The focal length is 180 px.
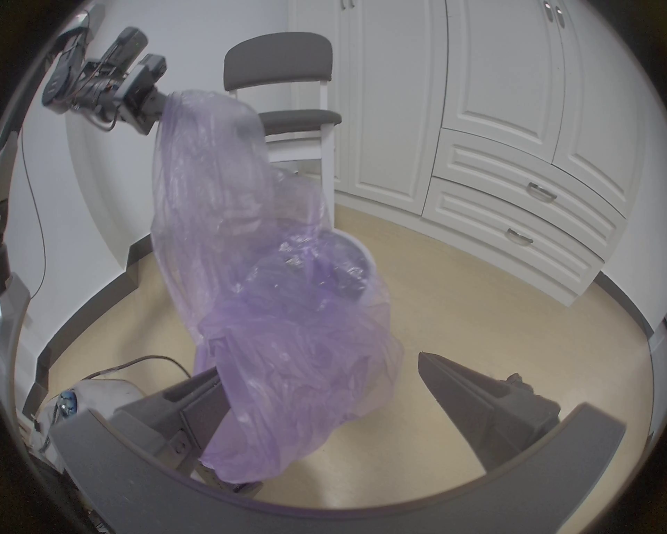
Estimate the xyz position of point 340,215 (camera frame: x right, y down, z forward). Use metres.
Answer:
(0.033, -0.266, 0.904)

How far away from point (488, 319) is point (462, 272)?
20.9cm

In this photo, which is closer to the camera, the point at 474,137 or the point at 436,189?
the point at 474,137

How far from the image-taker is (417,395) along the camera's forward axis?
30.4 cm

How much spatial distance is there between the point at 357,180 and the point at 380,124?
28.7cm

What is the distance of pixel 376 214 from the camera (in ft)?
2.90

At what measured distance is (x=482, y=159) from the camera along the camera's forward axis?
438 mm

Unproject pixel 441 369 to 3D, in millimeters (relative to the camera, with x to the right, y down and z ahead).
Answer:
(48, 46, 67)

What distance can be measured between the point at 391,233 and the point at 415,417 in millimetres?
679

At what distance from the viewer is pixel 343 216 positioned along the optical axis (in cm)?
89.6

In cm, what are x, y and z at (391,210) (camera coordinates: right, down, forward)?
(27.6, -27.3, 81.5)

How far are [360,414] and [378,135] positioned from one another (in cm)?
90.9

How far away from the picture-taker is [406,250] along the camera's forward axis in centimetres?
67.7

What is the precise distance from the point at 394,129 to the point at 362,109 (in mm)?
170

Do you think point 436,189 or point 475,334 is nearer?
point 475,334

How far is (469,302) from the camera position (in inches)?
18.69

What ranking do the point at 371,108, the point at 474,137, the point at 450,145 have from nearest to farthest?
1. the point at 474,137
2. the point at 450,145
3. the point at 371,108

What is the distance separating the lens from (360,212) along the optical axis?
93.2 centimetres

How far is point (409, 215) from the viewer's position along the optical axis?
2.518 ft

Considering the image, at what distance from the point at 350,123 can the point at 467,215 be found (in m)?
0.63

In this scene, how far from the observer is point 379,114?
57.6 centimetres

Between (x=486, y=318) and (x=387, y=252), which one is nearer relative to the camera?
(x=486, y=318)

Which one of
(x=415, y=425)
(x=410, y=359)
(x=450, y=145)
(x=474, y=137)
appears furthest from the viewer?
(x=450, y=145)
